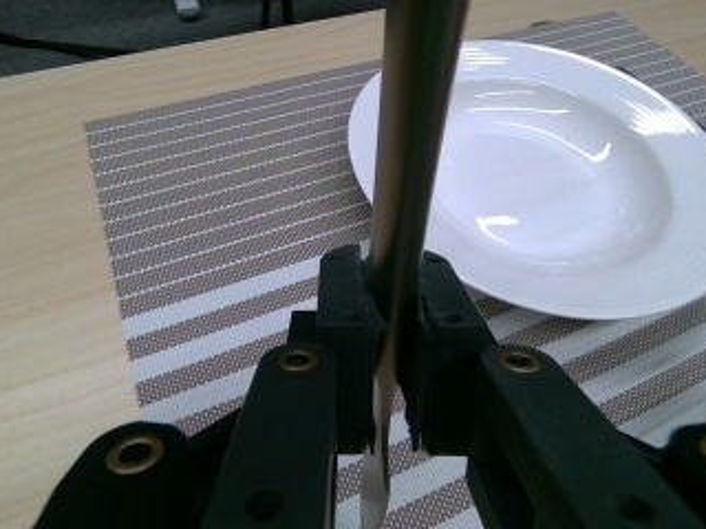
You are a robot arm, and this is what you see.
### What's the distance to the point at <629, 393> from the camera position? Tell me briefly.
0.226 m.

### I need to know: is the placemat seen at <206, 175> nearer the camera than the knife seen at <413, 133> is? Write 1 for yes and 0 for no.
0

### what is distance of the point at <610, 258> to the camera
Tell me briefly.
Approximately 0.249 m.

